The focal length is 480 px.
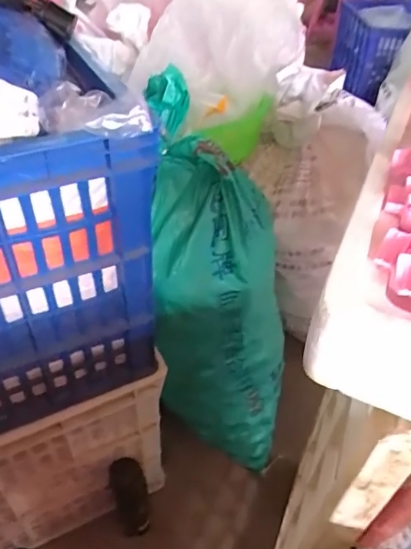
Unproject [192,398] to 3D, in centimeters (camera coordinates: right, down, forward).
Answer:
(-2.7, 25.9, 100.0)

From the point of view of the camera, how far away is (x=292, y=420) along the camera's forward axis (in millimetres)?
1348

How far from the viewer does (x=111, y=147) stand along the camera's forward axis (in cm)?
47.0

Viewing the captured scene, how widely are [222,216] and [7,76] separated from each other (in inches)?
14.25

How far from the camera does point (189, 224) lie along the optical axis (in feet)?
2.493

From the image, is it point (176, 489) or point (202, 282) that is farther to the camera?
point (176, 489)

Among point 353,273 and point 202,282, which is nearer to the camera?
point 353,273

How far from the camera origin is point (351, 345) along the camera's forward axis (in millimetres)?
239

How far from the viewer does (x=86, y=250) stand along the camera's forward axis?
0.558 meters

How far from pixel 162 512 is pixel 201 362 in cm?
36.4

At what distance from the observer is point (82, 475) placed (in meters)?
0.903

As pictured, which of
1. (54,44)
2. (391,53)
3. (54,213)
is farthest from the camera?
(391,53)

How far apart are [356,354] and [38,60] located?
49.6 cm

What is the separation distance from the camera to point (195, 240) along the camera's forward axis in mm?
762

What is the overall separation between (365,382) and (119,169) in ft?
1.103

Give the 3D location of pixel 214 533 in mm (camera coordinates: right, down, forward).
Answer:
(18, 522, 968)

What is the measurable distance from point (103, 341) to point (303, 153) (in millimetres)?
551

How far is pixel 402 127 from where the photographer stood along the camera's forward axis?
1.323ft

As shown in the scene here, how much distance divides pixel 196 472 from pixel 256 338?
1.239ft

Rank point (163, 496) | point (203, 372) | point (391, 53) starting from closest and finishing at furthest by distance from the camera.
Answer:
point (203, 372)
point (163, 496)
point (391, 53)

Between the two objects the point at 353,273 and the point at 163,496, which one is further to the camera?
the point at 163,496

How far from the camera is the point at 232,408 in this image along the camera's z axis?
3.351ft

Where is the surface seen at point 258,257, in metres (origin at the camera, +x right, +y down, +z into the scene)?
(0.090, -0.029, 0.796)
